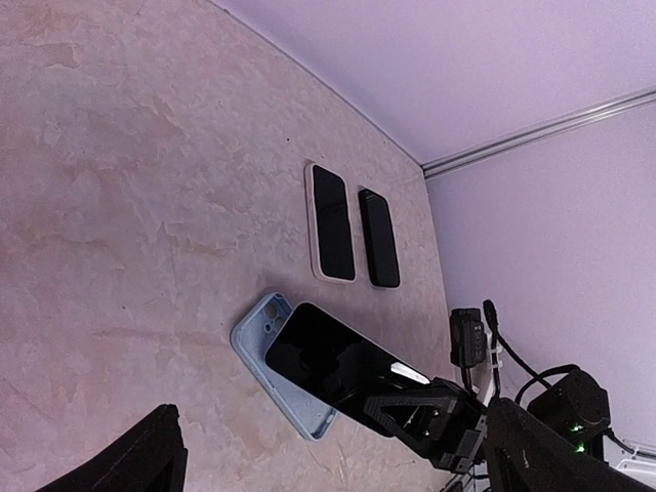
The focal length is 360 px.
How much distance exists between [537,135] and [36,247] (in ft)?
3.06

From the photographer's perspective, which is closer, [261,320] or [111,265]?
[111,265]

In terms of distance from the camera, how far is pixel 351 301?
464 mm

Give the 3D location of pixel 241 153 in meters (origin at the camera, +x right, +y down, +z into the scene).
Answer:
(-0.093, -0.099, 0.368)

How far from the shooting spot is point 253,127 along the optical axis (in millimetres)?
394

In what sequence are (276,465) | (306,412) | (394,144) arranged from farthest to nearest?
1. (394,144)
2. (306,412)
3. (276,465)

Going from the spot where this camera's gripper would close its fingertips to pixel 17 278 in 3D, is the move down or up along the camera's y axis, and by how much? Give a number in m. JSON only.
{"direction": "up", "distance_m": 0.031}

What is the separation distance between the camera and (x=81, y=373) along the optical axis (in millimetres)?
189

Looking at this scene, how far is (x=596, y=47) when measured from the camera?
0.48 metres

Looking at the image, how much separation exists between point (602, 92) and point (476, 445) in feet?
2.60

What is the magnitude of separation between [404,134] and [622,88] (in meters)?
0.55

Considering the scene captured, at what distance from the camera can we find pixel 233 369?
292mm

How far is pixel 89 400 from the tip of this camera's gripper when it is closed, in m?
0.19

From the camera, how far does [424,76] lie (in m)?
0.59

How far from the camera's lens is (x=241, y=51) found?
0.41 m

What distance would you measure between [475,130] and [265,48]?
0.53 meters

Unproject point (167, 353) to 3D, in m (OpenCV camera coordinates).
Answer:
(-0.122, 0.080, 0.247)

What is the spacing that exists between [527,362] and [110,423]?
0.77 metres

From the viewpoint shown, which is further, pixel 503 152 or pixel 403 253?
pixel 503 152

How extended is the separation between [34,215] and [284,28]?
43.6 cm

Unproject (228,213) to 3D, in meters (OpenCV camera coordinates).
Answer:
(-0.096, -0.031, 0.334)

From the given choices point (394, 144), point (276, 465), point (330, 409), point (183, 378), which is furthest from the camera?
point (394, 144)

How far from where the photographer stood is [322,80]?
1.930ft

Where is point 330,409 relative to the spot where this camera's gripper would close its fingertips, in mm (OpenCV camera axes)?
(0, 129, 279)

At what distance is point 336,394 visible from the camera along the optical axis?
300 millimetres

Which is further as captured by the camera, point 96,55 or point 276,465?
point 276,465

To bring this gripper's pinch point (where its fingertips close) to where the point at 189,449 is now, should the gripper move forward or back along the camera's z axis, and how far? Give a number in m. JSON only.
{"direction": "forward", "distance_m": 0.140}
